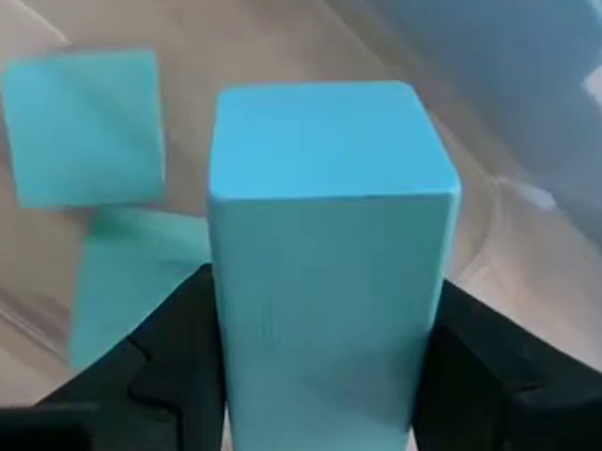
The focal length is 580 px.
If you subtract the horizontal image position of the blue block located at [335, 180] from that of the light teal block located at [77, 97], measured from the left edge, is the result positive?
no

From the camera's view, does putting your hand on the left side of the light teal block located at [77, 97] and pushing move the light teal block located at [77, 97] toward the blue block located at [335, 180]?
yes

